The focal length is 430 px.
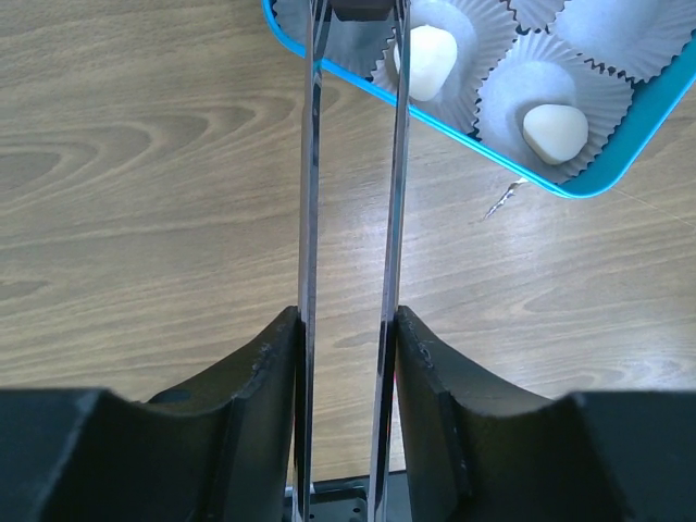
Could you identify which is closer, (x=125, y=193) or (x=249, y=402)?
(x=249, y=402)

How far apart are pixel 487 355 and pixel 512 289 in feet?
0.179

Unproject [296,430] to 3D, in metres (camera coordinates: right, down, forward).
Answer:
(-0.016, 0.049, 0.126)

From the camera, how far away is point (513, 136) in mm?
244

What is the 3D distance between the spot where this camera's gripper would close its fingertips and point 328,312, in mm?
149

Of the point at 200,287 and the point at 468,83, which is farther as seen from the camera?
the point at 200,287

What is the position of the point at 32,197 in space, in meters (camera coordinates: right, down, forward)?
(-0.199, -0.042, 0.262)

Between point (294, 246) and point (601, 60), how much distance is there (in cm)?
20.1

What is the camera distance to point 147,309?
0.963ft

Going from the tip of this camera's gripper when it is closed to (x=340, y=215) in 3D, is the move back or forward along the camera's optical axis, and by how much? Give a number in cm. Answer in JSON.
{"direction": "forward", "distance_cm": 12.0}

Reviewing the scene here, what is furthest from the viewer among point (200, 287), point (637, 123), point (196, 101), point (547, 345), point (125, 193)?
point (547, 345)

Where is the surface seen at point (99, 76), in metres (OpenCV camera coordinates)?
(-0.141, -0.105, 0.235)

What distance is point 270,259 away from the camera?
11.05 inches

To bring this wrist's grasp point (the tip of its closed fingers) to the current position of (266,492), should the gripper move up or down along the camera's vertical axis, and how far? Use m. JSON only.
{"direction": "down", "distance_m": 0.029}

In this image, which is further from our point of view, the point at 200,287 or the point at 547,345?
the point at 547,345

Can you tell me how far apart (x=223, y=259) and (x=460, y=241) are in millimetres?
156

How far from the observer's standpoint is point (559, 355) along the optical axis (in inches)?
12.36

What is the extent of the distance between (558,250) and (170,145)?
25.4cm

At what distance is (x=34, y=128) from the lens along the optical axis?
0.806 feet

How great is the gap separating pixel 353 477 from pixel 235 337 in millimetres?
166

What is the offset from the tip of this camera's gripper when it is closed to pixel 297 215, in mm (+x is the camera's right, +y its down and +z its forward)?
(-32, -48, 120)

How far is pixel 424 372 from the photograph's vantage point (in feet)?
0.292

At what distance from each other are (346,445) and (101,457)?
1.107 ft

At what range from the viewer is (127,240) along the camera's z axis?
0.274 m

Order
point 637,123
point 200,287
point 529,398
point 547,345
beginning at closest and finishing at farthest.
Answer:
point 529,398
point 637,123
point 200,287
point 547,345

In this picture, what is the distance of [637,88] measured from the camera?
0.705 feet

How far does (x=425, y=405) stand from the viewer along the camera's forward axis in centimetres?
8.4
